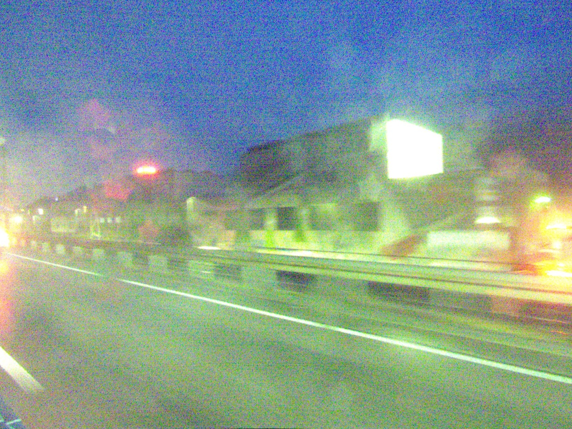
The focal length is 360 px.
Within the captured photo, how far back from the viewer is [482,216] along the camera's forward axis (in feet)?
88.7

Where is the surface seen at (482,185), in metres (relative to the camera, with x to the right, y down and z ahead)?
(14.43, -2.07, 27.04)

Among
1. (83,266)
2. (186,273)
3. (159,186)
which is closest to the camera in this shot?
(83,266)

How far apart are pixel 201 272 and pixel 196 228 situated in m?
30.7

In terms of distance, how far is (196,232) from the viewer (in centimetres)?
5284

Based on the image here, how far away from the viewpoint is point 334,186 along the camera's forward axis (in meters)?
35.0

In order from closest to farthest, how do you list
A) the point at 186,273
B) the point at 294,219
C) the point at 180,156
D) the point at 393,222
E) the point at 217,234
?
1. the point at 180,156
2. the point at 186,273
3. the point at 393,222
4. the point at 294,219
5. the point at 217,234

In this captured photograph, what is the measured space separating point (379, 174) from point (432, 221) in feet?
19.7

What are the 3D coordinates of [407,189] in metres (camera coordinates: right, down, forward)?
(9.97, -2.00, 30.00)

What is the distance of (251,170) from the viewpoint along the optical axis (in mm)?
43835

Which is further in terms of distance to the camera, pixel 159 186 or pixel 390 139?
pixel 159 186

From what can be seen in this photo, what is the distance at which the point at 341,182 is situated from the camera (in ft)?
113

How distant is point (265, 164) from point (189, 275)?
72.3 ft

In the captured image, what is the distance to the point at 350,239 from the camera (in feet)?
111

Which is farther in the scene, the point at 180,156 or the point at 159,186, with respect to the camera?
the point at 159,186

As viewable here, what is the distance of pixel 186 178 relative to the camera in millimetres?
59463

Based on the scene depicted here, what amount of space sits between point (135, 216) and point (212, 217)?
26664 mm

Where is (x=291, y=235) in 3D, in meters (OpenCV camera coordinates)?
(0.60, 2.27, 39.18)

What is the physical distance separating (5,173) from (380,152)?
40833 mm

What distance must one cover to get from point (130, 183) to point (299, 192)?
4825 cm

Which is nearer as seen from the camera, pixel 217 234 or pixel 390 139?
pixel 390 139

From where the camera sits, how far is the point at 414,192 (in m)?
29.5

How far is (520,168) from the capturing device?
6826 cm
